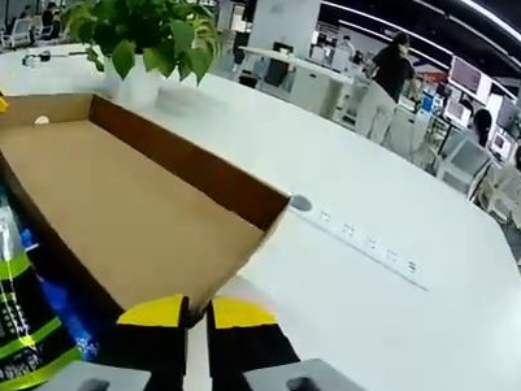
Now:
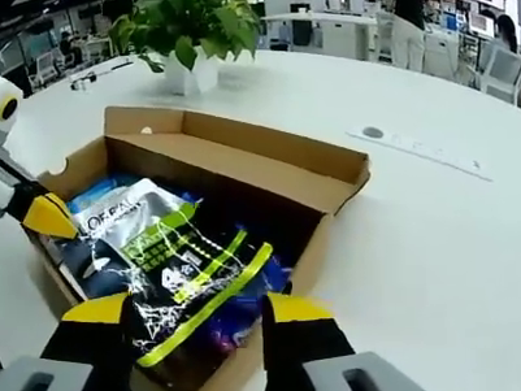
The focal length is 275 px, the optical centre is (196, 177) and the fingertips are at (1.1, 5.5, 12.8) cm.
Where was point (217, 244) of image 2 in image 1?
[26, 322]
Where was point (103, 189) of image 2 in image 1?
out of view
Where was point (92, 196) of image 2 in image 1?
out of view
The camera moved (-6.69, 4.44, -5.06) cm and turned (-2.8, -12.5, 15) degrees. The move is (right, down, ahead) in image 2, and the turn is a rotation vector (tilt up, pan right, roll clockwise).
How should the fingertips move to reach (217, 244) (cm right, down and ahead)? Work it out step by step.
Same point in image 1: (26, 322)
Lens distortion: too large to triangulate
Depth by eye ≈ 19.8 cm
Right of the camera ≈ 1.6 cm
Down from the camera ≈ 5.0 cm
From the fingertips = (right, down, depth) - fingertips = (1.6, 5.0, 19.8) - (1.1, 5.5, 12.8) = (0.5, -0.5, 7.0) cm
Would closing now pinch that exact spot? no
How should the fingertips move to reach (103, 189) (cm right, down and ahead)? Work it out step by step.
Same point in image 1: out of view, so can't triangulate
Depth by eye ≈ 34.2 cm
Right of the camera ≈ -12.1 cm
Down from the camera ≈ 1.5 cm
From the fingertips = (right, down, depth) - fingertips = (-12.1, 1.5, 34.2) - (1.1, 5.5, 12.8) = (-13.2, -4.0, 21.4) cm
Would closing now pinch that exact spot? no
